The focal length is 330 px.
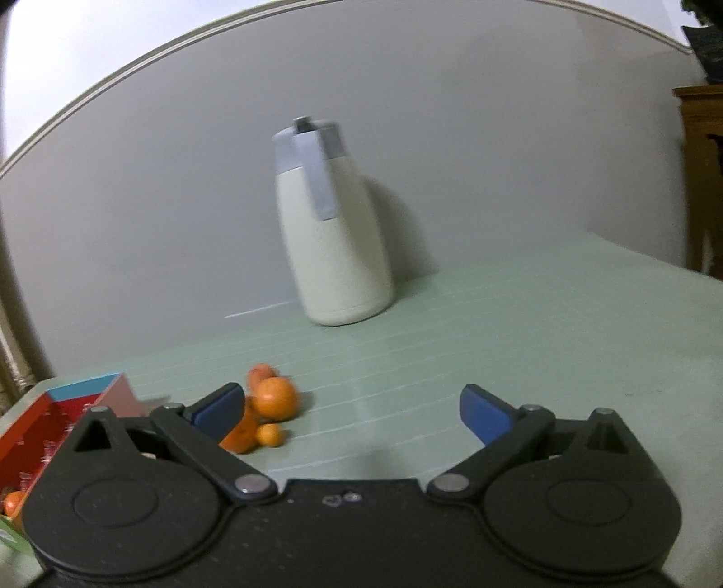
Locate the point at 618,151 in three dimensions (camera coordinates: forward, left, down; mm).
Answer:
(495, -572, -336)

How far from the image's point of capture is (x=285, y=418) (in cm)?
26.9

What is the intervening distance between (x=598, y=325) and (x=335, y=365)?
0.28 m

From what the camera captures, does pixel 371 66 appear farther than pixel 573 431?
Yes

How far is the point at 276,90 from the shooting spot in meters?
0.45

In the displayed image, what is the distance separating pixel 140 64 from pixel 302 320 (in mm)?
577

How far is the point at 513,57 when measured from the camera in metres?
0.44

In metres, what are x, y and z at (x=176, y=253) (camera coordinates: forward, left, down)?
(0.523, 0.304, -0.094)

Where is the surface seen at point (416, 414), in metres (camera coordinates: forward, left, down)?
(0.246, -0.049, 0.081)

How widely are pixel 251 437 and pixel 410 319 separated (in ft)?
0.78

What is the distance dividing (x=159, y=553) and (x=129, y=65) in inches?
28.92

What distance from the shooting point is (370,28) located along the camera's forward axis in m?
0.42

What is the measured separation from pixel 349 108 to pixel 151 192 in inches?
14.30

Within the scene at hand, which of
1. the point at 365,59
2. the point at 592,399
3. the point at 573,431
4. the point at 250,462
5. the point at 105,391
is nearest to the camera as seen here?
the point at 573,431

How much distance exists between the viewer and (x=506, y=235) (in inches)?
21.35

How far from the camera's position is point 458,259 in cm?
55.1

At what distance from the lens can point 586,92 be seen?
457mm

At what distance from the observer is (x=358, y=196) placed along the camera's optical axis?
40.5 cm

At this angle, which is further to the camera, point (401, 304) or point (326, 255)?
point (401, 304)

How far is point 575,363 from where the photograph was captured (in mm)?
234

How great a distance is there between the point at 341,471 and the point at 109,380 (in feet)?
0.97

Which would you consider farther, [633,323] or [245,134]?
[245,134]

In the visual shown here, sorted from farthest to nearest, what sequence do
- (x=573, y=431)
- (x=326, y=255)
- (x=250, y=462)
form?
(x=326, y=255) > (x=250, y=462) > (x=573, y=431)
